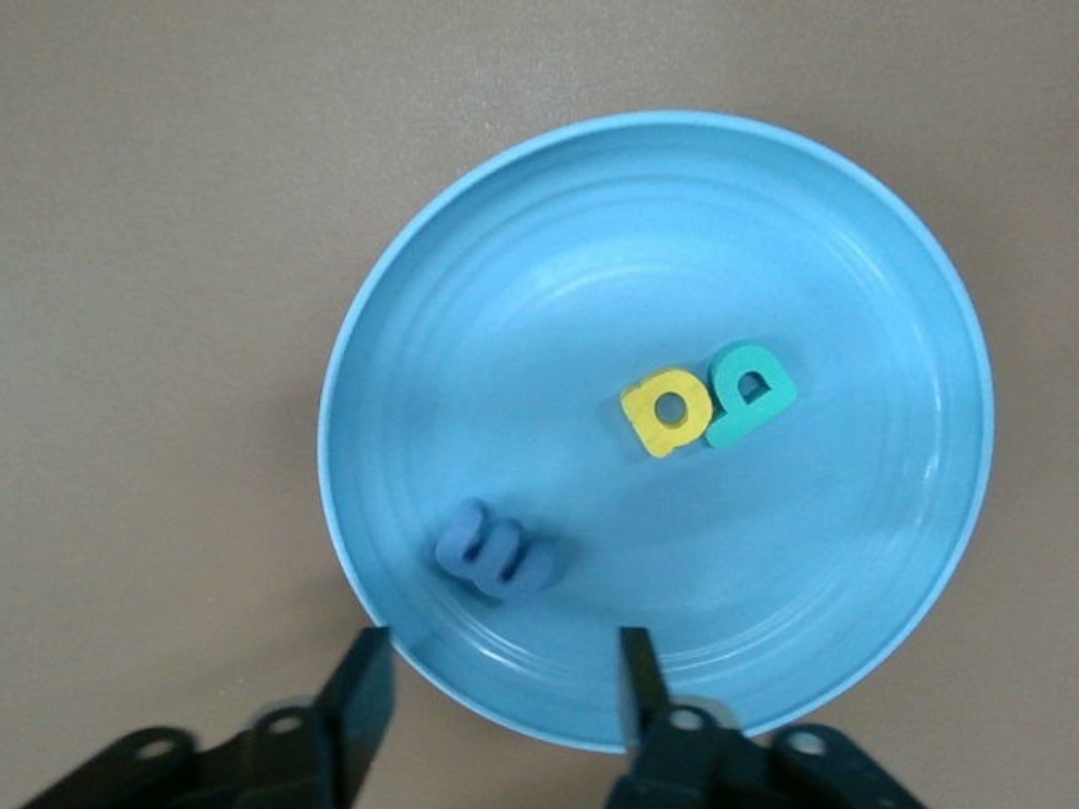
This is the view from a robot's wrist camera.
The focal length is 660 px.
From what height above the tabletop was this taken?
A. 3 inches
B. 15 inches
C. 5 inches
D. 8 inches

D

